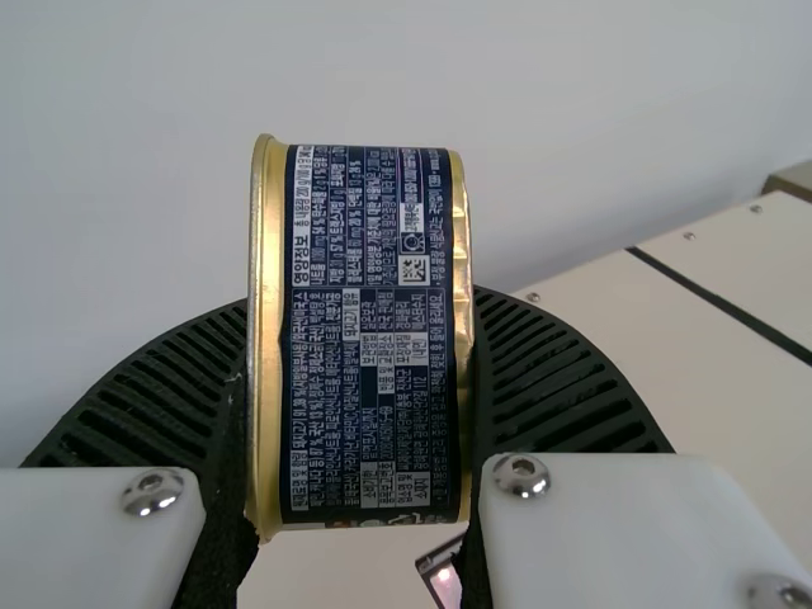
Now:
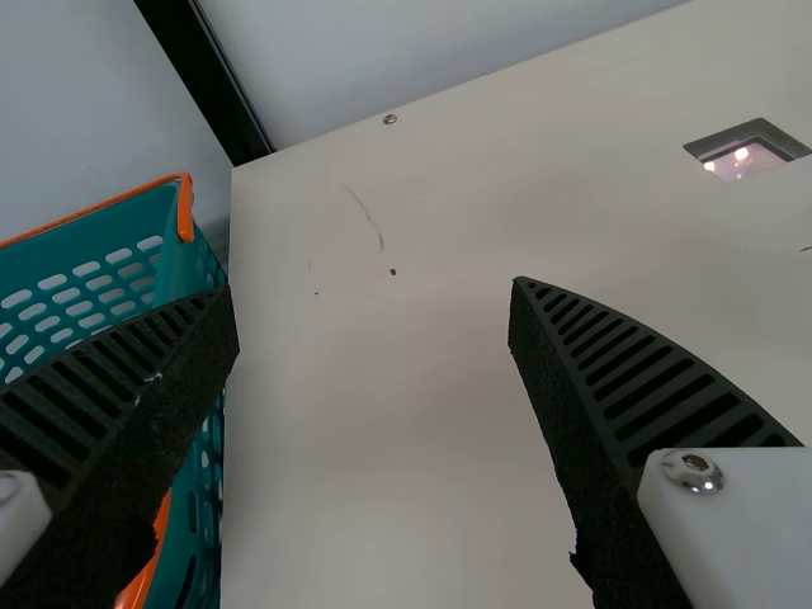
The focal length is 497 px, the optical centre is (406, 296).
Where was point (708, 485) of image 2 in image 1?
on the gripper
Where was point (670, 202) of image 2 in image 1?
out of view
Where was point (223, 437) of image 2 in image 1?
out of view
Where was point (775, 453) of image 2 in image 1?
on the gripper
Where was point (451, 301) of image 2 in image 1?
out of view
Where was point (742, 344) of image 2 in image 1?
out of view
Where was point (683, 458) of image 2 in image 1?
on the gripper
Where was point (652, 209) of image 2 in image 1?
out of view
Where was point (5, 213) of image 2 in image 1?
out of view
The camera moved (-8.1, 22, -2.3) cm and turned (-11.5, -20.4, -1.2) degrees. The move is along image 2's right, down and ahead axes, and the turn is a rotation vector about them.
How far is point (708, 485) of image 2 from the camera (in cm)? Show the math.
Same point in image 1: it moves with the camera, so can't triangulate
Estimated depth ≈ 6.5 cm
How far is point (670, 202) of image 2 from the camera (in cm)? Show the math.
Same point in image 1: out of view, so can't triangulate
Estimated depth ≈ 33.0 cm
